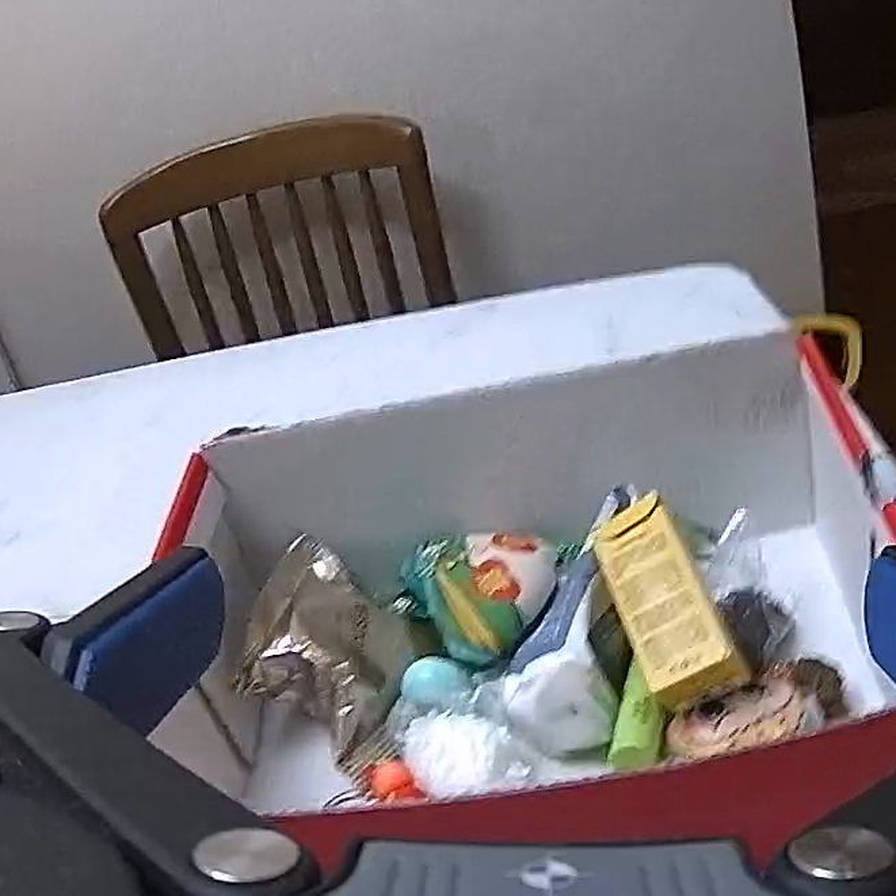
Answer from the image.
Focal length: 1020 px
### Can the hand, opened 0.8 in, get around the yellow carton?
Nope

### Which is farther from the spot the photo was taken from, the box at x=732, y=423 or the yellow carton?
The box

